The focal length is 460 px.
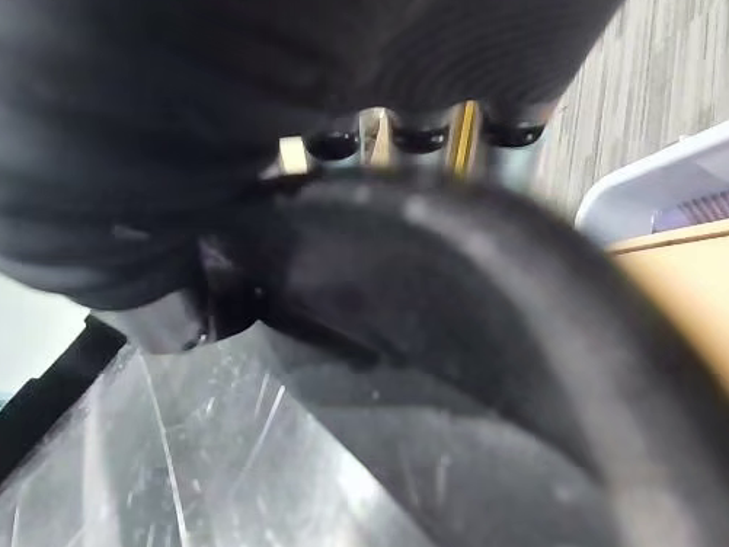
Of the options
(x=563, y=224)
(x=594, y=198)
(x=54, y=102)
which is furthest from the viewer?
(x=594, y=198)

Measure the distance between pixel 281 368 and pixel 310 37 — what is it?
0.081 meters

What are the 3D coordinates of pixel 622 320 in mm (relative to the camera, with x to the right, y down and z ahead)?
(43, 8, 81)

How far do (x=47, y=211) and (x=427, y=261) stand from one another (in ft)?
0.210

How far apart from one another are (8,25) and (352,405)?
9.1 centimetres

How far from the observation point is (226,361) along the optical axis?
0.467 feet

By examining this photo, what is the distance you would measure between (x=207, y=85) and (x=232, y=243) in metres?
0.046

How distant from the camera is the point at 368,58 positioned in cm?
7.4

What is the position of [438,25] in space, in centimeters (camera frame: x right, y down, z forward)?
(1.2, -4.0, 7.7)

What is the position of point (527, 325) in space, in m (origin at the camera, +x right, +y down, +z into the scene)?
(0.029, 0.009, 0.084)

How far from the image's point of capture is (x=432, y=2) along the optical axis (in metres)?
0.071

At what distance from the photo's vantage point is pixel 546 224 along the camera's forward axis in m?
0.092

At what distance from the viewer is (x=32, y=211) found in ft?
0.212

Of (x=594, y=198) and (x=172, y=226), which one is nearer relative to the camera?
(x=172, y=226)

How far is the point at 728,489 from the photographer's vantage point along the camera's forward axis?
0.089 meters

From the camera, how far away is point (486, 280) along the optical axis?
86 millimetres

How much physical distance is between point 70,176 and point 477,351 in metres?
0.076

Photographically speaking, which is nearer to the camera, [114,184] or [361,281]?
[114,184]

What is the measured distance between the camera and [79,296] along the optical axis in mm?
86

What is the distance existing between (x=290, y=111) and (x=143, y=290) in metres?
0.047

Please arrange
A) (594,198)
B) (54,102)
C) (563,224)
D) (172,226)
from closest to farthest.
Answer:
(54,102) → (172,226) → (563,224) → (594,198)

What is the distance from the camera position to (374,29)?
68mm
